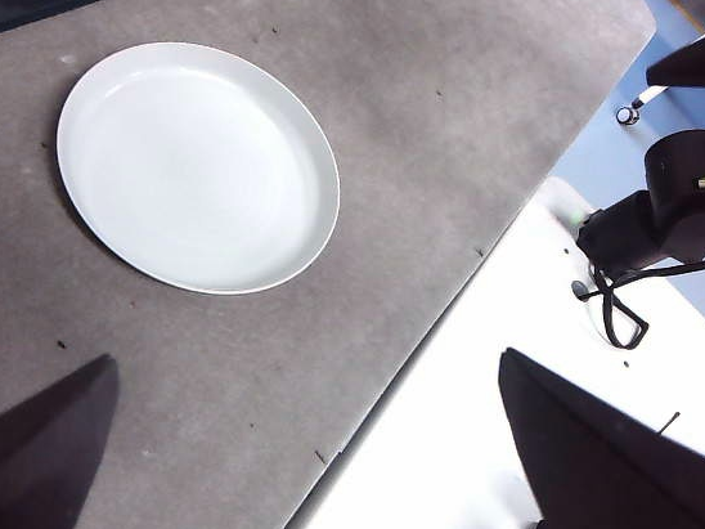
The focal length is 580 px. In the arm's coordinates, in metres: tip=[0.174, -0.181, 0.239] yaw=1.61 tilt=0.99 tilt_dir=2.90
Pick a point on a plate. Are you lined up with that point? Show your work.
Plate: at (198, 166)
Where the gripper would land if it went straight down: (146, 508)
Error right in the image ≈ 0.002 m
Error up in the image ≈ 0.207 m
Image right, in the arm's axes = (cos(yaw), sin(yaw)) = (cos(1.61), sin(1.61)) = (-0.039, 0.999)
Image up, in the arm's axes = (-sin(yaw), cos(yaw)) = (-0.999, -0.039)
Move = error right * image right + error up * image up = 0.002 * (-0.039, 0.999) + 0.207 * (-0.999, -0.039) = (-0.207, -0.006) m
Goal = tip + move = (0.174, -0.181) + (-0.207, -0.006) = (-0.033, -0.187) m
Distance to move = sqrt((-0.207)^2 + (-0.006)^2) = 0.207 m
Lined up (within 0.02 m)? 0.207 >= 0.02, so no
